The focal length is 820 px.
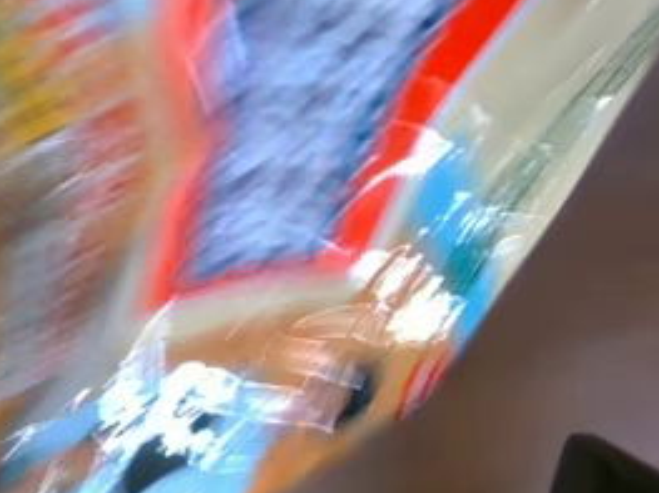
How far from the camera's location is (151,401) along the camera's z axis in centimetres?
13.6

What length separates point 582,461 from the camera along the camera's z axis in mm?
98

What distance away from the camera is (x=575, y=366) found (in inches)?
11.09

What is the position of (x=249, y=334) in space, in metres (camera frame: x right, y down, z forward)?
(-0.014, 0.015, 0.139)

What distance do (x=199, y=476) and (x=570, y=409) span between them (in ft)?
0.61

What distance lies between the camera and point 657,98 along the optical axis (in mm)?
200

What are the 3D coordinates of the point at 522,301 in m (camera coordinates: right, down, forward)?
(0.050, 0.014, 0.237)

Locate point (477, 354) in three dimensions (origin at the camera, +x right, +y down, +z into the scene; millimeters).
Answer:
(40, 30, 247)

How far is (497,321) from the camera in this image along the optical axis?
23.9cm

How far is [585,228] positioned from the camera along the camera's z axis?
0.23 metres

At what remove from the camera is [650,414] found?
34.2 centimetres

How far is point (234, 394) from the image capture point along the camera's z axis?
0.477 feet

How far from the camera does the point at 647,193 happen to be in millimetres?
227
